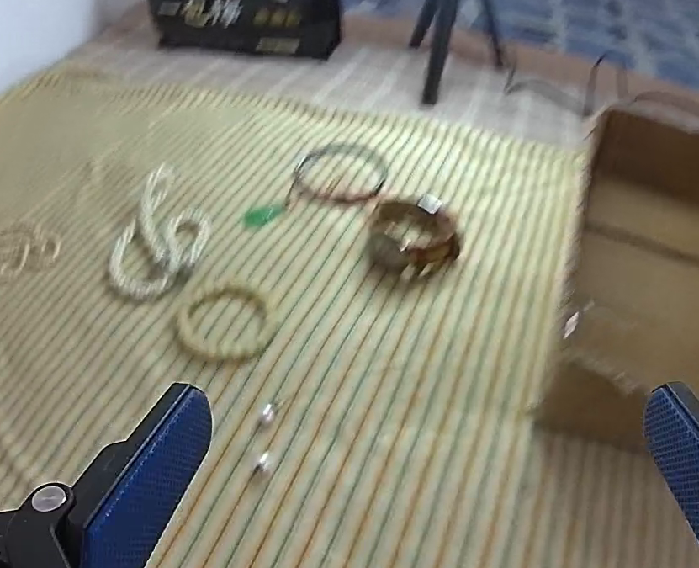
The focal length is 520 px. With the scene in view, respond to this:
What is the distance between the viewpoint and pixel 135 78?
1.674ft

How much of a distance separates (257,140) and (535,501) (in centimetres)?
34.1

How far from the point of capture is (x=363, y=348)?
0.283 meters

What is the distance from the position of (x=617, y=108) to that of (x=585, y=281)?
6.02 inches

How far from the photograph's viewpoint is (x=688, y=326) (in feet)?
0.903

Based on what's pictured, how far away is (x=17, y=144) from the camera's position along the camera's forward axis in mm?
424

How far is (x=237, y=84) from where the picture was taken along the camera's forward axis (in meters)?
0.493

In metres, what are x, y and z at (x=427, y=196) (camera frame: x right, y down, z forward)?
(0.052, -0.059, 0.343)

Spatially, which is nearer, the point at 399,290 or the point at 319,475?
the point at 319,475

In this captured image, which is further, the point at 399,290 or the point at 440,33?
the point at 440,33

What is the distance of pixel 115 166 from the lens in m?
0.398

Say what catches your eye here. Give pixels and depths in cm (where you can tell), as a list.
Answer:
- green-pendant cord (340, 174)
- gold watch (415, 237)
- bead bracelet (225, 323)
- thick pearl rope (159, 239)
- cardboard box (683, 284): 30.0 cm

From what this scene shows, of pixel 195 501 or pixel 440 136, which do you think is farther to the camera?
pixel 440 136

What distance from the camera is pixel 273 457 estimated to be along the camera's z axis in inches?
9.50

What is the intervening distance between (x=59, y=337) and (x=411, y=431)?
0.219m

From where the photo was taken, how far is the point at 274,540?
21.3 cm

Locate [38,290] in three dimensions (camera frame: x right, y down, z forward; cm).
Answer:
(-21.6, 0.9, 31.1)

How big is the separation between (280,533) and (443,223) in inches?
8.47
